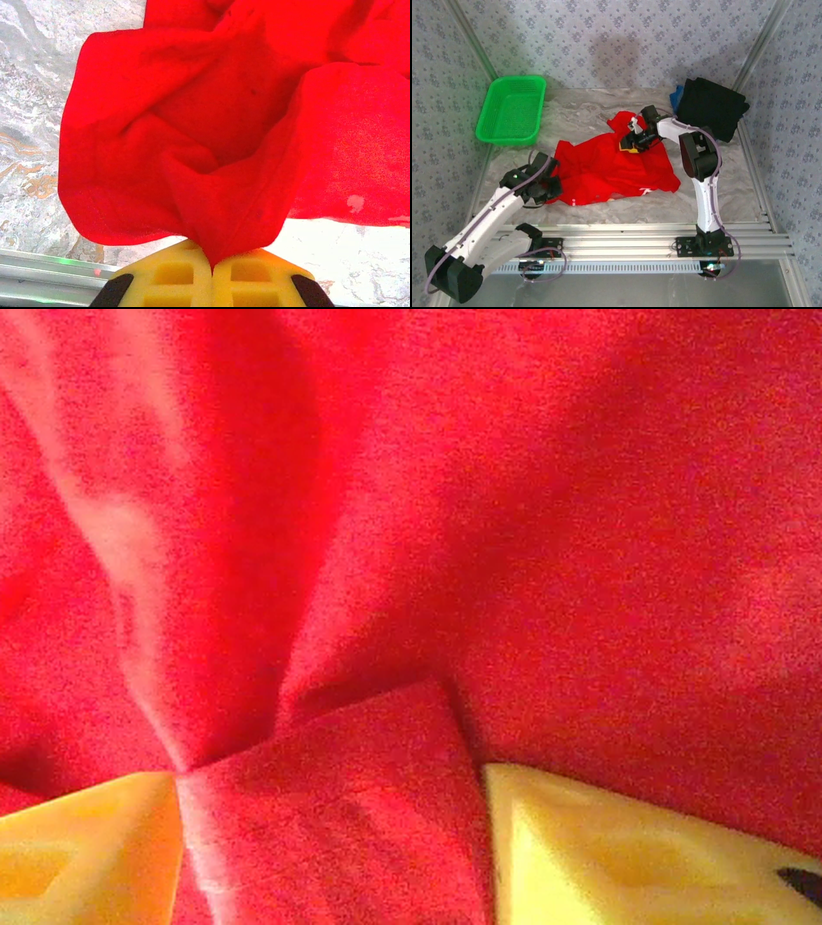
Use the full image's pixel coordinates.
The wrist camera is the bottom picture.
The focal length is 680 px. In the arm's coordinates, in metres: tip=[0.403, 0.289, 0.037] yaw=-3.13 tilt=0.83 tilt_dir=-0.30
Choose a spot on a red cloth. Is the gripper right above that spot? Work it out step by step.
Red cloth: pixel (459, 438)
Going straight down, the gripper lands at: (328, 800)
Gap right in the image ≈ 0.013 m
Gap up in the image ≈ 0.049 m
Image right, in the arm's axes = (cos(yaw), sin(yaw)) = (cos(-3.13), sin(-3.13)) = (-1.000, -0.012)
Image up, in the arm's axes = (-sin(yaw), cos(yaw)) = (0.012, -1.000)
Move = gap right · image right + gap up · image up = 0.013 · (-1.000, -0.012) + 0.049 · (0.012, -1.000) = (-0.012, -0.049) m
Goal = tip + move = (0.403, 0.289) + (-0.012, -0.049) = (0.391, 0.240) m
Distance to move = √((-0.012)² + (-0.049)²) = 0.050 m
Lined up (within 0.02 m)? 0.050 ≥ 0.02, so no
